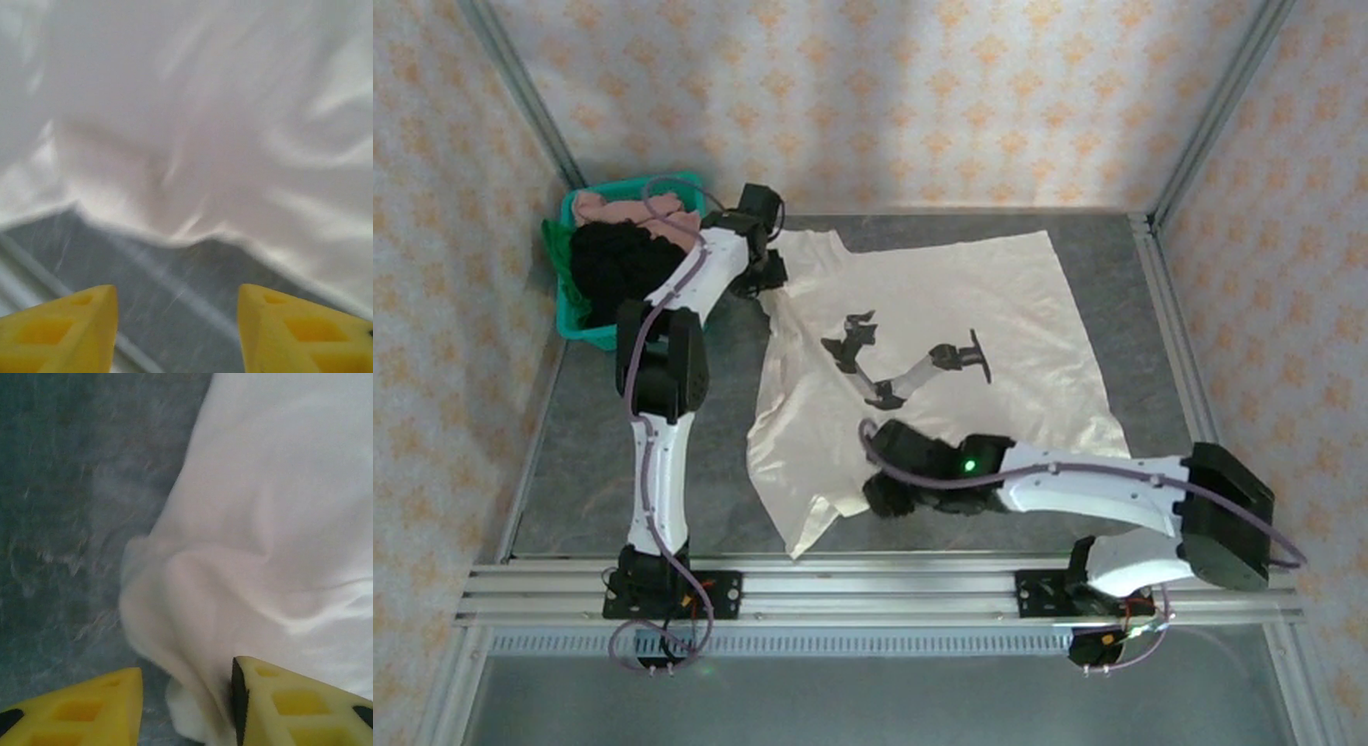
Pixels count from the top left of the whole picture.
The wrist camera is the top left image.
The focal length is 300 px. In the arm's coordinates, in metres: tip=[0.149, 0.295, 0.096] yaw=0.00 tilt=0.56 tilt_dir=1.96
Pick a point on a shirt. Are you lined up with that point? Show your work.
Shirt: at (197, 117)
Spot straight below the gripper: (208, 255)
Gap right in the image ≈ -0.006 m
Gap up in the image ≈ 0.077 m
Image right, in the arm's axes = (cos(yaw), sin(yaw)) = (cos(0.00), sin(0.00)) = (1.000, 0.000)
Image up, in the arm's axes = (-sin(yaw), cos(yaw)) = (0.000, 1.000)
Move = gap right × image right + gap up × image up = -0.006 × (1.000, 0.000) + 0.077 × (0.000, 1.000) = (-0.006, 0.077) m
New position = tip + move = (0.149, 0.295) + (-0.006, 0.077) = (0.143, 0.372) m
Length of the move = √((-0.006)² + 0.077²) = 0.077 m
Lined up (within 0.02 m)? 0.077 ≥ 0.02, so no
